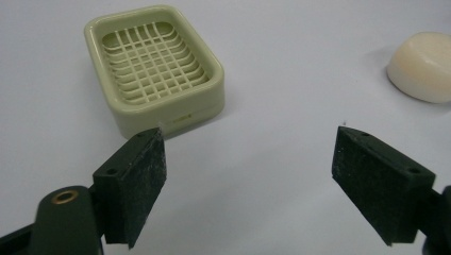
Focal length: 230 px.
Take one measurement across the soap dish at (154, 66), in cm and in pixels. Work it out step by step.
True size ≈ 8.3 cm
Edge pixels: (103, 88), (209, 50)
Size in pixels = √((209 − 103)² + (88 − 50)²) = 113 px
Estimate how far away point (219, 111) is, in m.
0.186
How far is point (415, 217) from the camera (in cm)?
6.6
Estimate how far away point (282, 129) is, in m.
0.183
